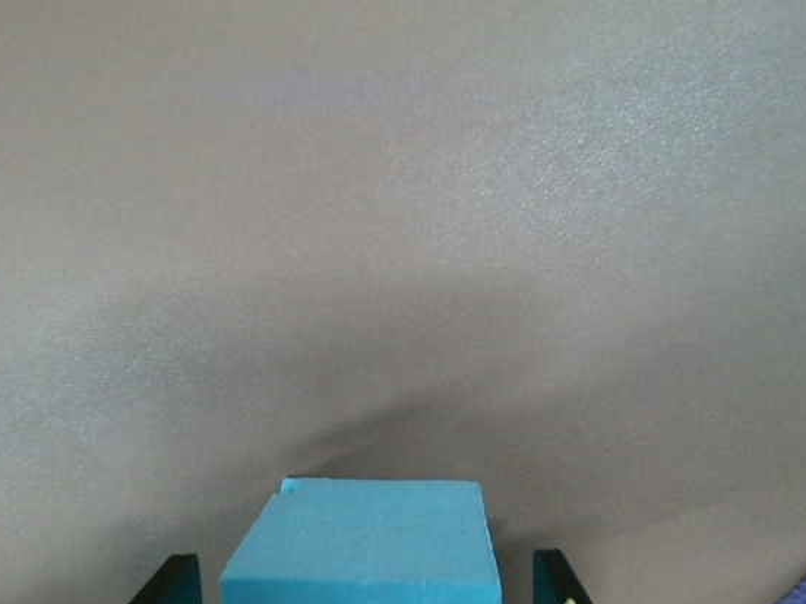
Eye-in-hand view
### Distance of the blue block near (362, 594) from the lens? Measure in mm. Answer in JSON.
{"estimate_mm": 121}

